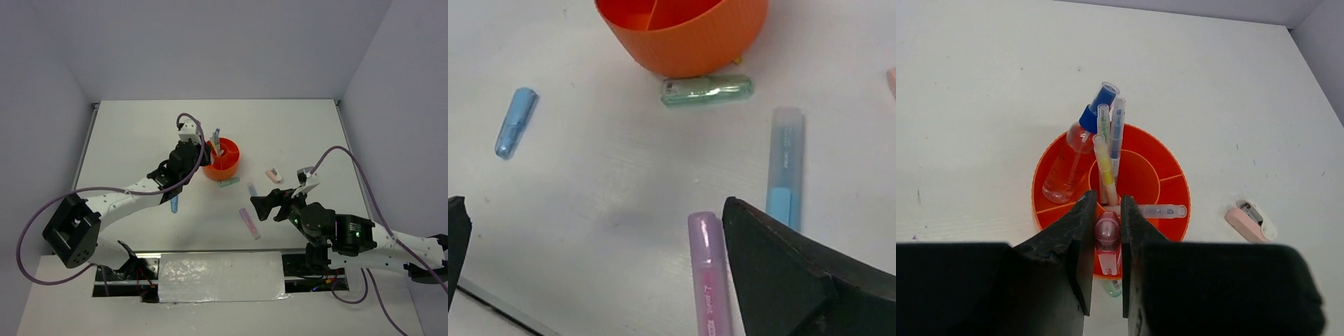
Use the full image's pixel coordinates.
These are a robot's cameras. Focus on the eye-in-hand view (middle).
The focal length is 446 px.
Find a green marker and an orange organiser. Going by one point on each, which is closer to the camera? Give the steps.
Green marker: pixel (706, 88), depth ≈ 41.3 cm
Orange organiser: pixel (692, 26), depth ≈ 34.9 cm
Depths: 34.9 < 41.3
Answer: orange organiser
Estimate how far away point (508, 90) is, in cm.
54.2
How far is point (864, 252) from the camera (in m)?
0.316
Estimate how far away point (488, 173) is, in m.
0.504
